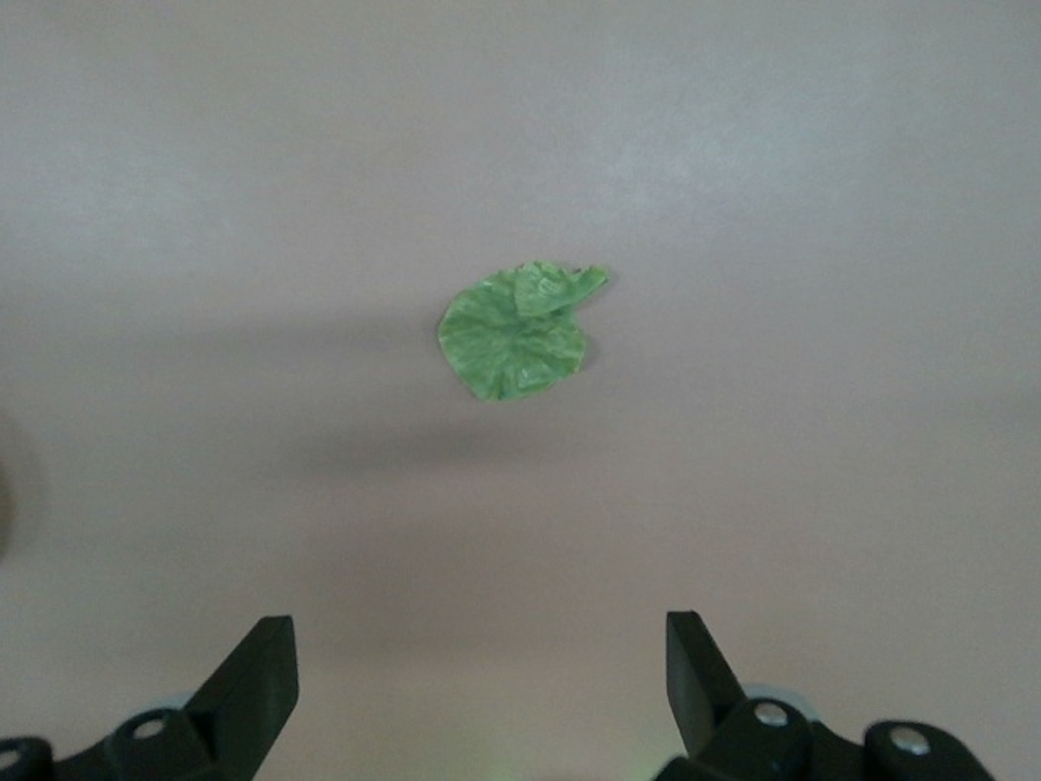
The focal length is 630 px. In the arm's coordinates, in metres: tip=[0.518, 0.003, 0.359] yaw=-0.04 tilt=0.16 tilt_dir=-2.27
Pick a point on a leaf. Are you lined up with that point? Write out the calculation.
Leaf: at (511, 340)
Spot straight below the gripper: (551, 358)
Error right in the image ≈ -0.032 m
Error up in the image ≈ 0.014 m
Image right, in the arm's axes = (cos(yaw), sin(yaw)) = (cos(-0.04), sin(-0.04)) = (0.999, -0.040)
Image up, in the arm's axes = (-sin(yaw), cos(yaw)) = (0.040, 0.999)
Move = error right * image right + error up * image up = -0.032 * (0.999, -0.040) + 0.014 * (0.040, 0.999) = (-0.031, 0.015) m
Goal = tip + move = (0.518, 0.003) + (-0.031, 0.015) = (0.487, 0.018) m
Distance to move = sqrt((-0.031)^2 + 0.015^2) = 0.034 m
Lined up (within 0.02 m)? 0.034 >= 0.02, so no
